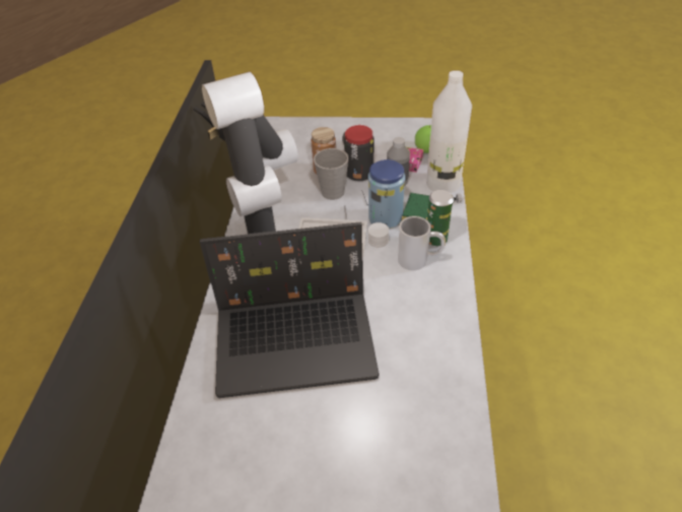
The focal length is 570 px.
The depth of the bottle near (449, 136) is 1.4 metres.
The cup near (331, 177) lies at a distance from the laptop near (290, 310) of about 0.4 metres.
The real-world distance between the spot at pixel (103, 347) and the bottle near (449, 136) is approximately 0.9 metres.
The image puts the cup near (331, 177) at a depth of 1.4 metres.
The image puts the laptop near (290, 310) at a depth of 1.2 metres.
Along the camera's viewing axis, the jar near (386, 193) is 1.3 metres out.
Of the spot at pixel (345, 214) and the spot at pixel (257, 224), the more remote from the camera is the spot at pixel (345, 214).
